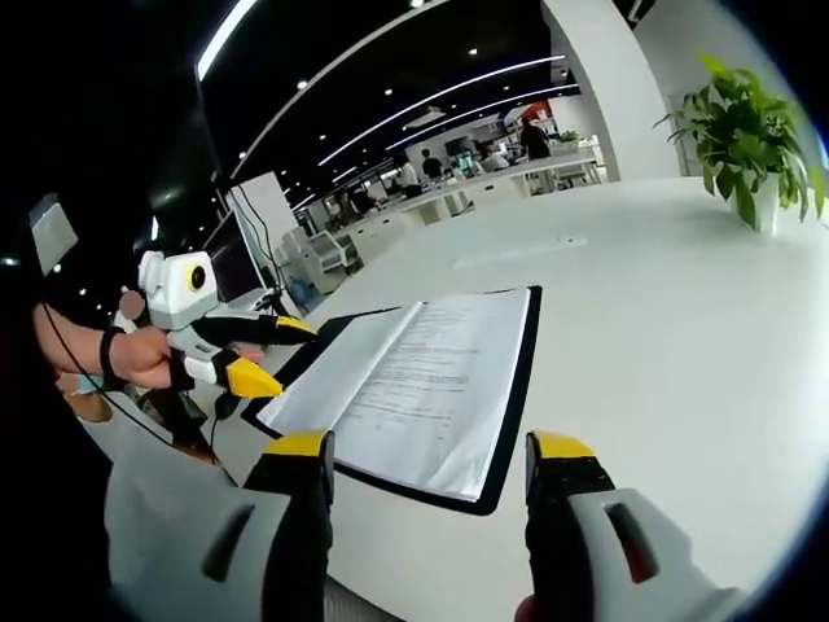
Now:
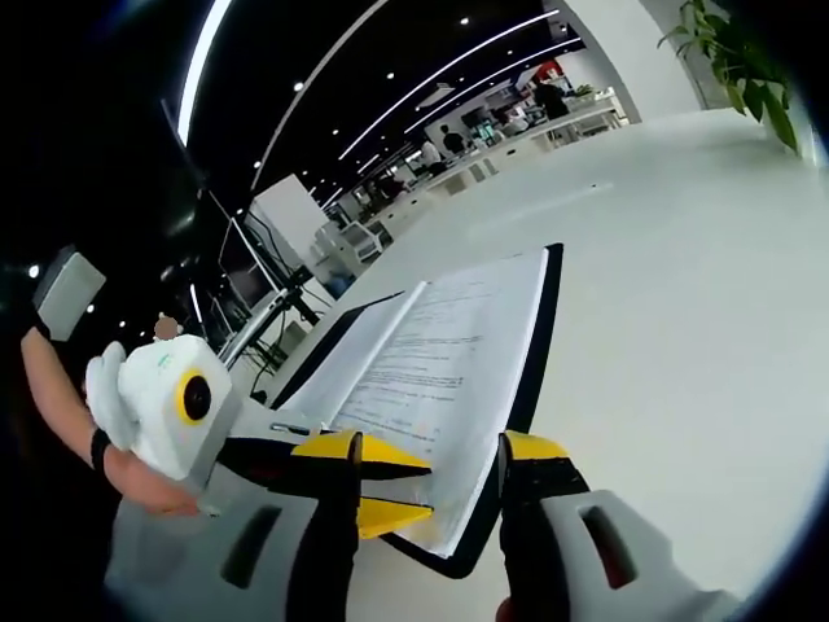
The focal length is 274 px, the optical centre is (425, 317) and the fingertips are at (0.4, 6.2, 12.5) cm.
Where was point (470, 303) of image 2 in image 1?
[468, 324]
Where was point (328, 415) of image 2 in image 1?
[340, 405]
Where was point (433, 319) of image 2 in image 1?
[435, 333]
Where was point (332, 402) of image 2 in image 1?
[341, 395]
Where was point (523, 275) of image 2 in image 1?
[510, 308]
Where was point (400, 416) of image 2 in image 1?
[418, 405]
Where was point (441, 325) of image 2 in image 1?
[443, 338]
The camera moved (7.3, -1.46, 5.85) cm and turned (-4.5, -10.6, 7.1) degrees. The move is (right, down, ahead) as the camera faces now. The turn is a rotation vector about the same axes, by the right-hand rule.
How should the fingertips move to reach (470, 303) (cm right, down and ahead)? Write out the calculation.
Same point in image 1: (468, 324)
Lens distortion: small
Corrected for the turn = (468, 324) rotated by (4.5, 10.6, -7.1) degrees = (521, 293)
Shift in x = 521 - 470 = 51 px
Pixels from centre = 521 - 425 = 96 px
Depth = (focal length * move right - pixels from centre * move ahead) / shift = (274 * 7.3 - 96 * 5.85) / 51 = (2000.2 - 561.6) / 51 = 1438.6 / 51 = 28.2 cm
Right of the camera = (x - centre x) * depth / focal length = (470 - 425) * 28.2 / 274 = 4.6 cm
Down from the camera = (y - centre y) * depth / focal length = (303 - 317) * 28.2 / 274 = -1.4 cm
Offset = (right, down, depth) - fingertips = (4.6, -1.4, 28.2) - (0.4, 6.2, 12.5) = (4.2, -7.6, 15.7) cm
Between the fingers? no
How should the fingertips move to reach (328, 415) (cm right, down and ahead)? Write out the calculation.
Same point in image 1: (340, 405)
Lens distortion: small
Corrected for the turn = (340, 405) rotated by (4.5, 10.6, -7.1) degrees = (404, 385)
Shift in x = 404 - 328 = 76 px
Pixels from centre = 404 - 425 = -21 px
Depth = (focal length * move right - pixels from centre * move ahead) / shift = (274 * 7.3 - (-21) * 5.85) / 76 = (2000.2 - (-122.85)) / 76 = 2123.05 / 76 = 27.9 cm
Right of the camera ~ -10.9 cm
Down from the camera ~ 11.0 cm
Offset = (right, down, depth) - fingertips = (-10.9, 11.0, 27.9) - (0.4, 6.2, 12.5) = (-11.3, 4.8, 15.4) cm
Between the fingers? no
